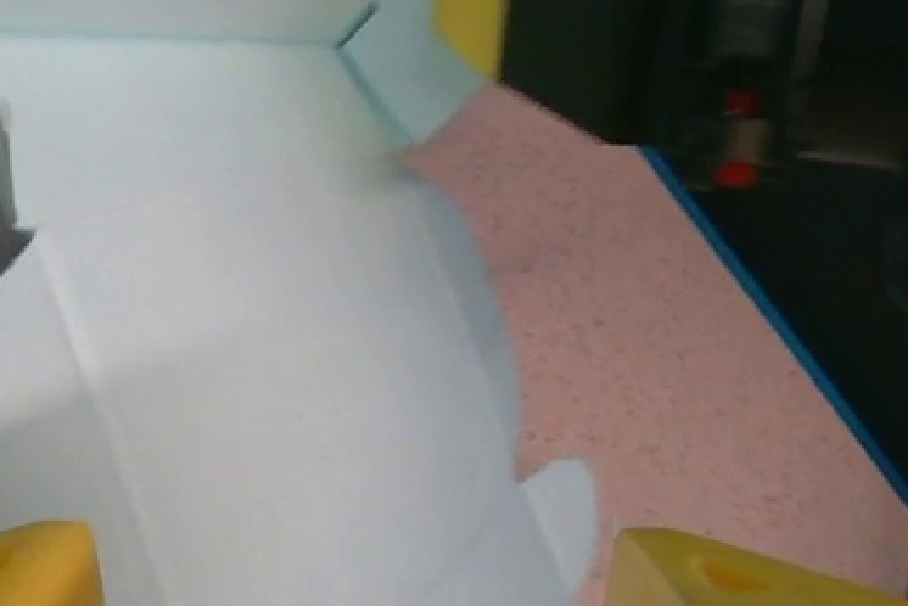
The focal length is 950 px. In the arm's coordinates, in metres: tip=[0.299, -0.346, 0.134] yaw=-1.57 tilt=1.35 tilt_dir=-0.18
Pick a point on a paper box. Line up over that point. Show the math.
Paper box: at (234, 361)
Going straight down, the gripper lands: below the image
Gap right in the image ≈ 0.020 m
Gap up in the image ≈ 0.077 m
Image right, in the arm's axes = (cos(yaw), sin(yaw)) = (cos(-1.57), sin(-1.57)) = (0.001, -1.000)
Image up, in the arm's axes = (-sin(yaw), cos(yaw)) = (1.000, 0.001)
Move = gap right × image right + gap up × image up = 0.020 × (0.001, -1.000) + 0.077 × (1.000, 0.001) = (0.077, -0.020) m
Goal = tip + move = (0.299, -0.346) + (0.077, -0.020) = (0.376, -0.366) m
Length of the move = √(0.077² + (-0.020)²) = 0.080 m
Lined up before moving (within 0.02 m)? 0.080 ≥ 0.02, so no
